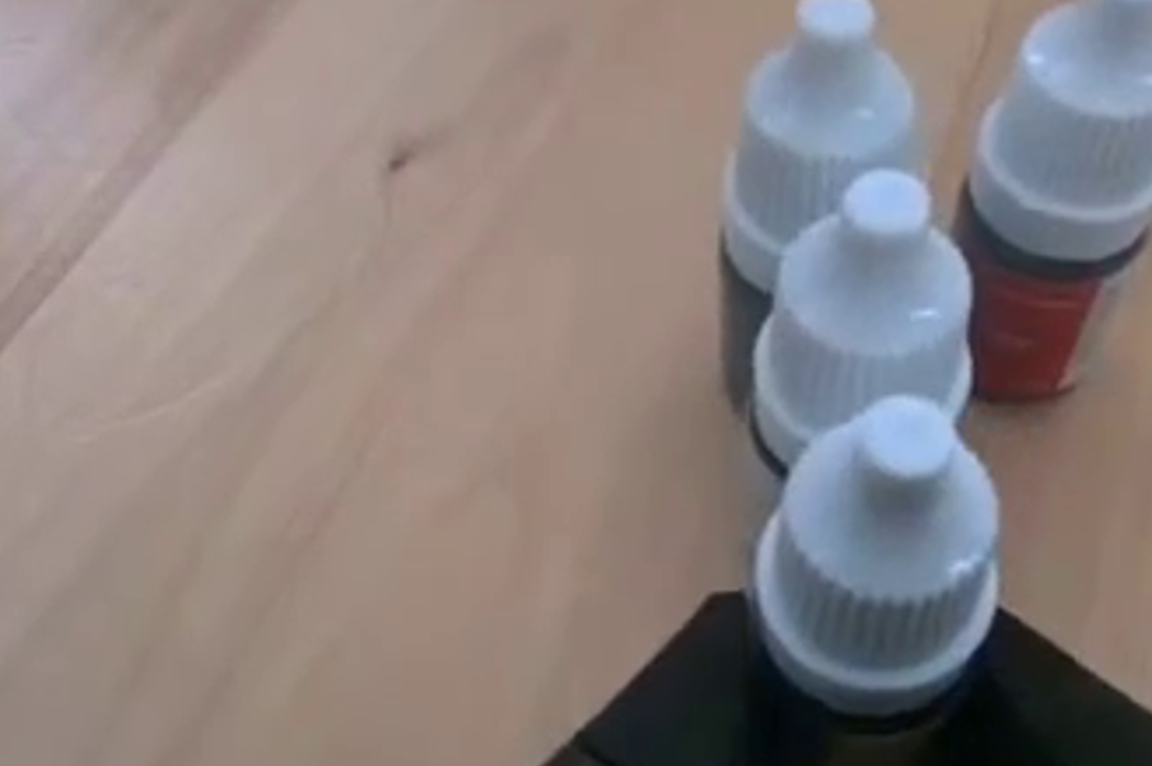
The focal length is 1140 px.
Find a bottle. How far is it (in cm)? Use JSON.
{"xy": [1069, 180], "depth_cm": 9.6}
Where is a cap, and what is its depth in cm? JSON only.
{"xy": [873, 550], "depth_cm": 6.7}
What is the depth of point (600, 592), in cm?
11.0
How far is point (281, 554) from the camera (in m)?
0.11
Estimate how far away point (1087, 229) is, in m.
0.10
